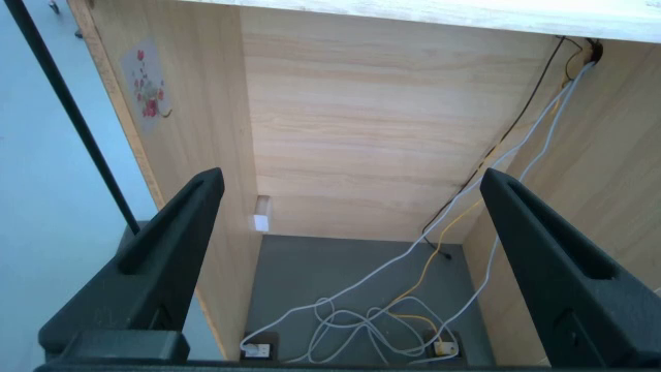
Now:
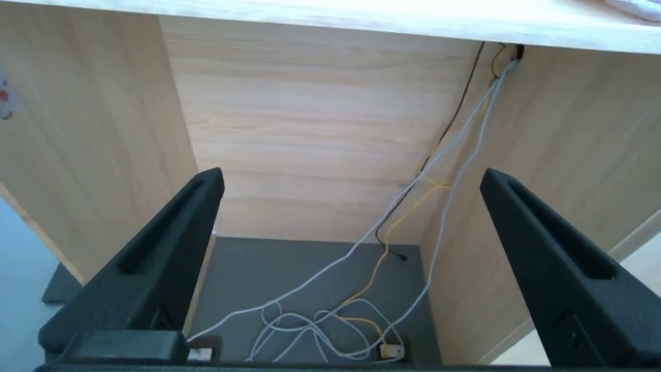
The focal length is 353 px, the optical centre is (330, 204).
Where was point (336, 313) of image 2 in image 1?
[388, 310]
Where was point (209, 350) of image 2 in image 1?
[266, 346]
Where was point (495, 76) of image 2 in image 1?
[568, 78]
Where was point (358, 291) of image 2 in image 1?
[408, 289]
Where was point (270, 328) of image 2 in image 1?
[324, 324]
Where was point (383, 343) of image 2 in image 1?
[438, 340]
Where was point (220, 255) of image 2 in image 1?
[272, 253]
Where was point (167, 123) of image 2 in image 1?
[241, 123]
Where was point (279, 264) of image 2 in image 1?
[327, 262]
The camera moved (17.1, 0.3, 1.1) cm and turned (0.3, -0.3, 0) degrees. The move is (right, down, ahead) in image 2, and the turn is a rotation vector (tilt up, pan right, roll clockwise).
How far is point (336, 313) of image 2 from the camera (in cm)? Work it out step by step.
Same point in image 1: (388, 310)
Lens distortion: small
Corrected for the turn = (388, 310) rotated by (-0.3, 0.3, 0) degrees = (390, 312)
Disparity in x = 390 - 336 = 54 px
Pixels from centre = 390 - 330 = 60 px
Depth = (focal length · move right - pixels from centre · move ahead) / disparity = (353 · 17.1 - 60 · 1.1) / 54 = (6036.3 - 66) / 54 = 5970.3 / 54 = 110.6 cm
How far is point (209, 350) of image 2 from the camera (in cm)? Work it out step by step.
Same point in image 1: (266, 346)
Lens distortion: small
Corrected for the turn = (266, 346) rotated by (-0.3, 0.3, 0) degrees = (268, 348)
Disparity in x = 268 - 209 = 59 px
Pixels from centre = 268 - 330 = -62 px
Depth = (focal length · move right - pixels from centre · move ahead) / disparity = (353 · 17.1 - (-62) · 1.1) / 59 = (6036.3 - (-68.2)) / 59 = 6104.5 / 59 = 103.5 cm
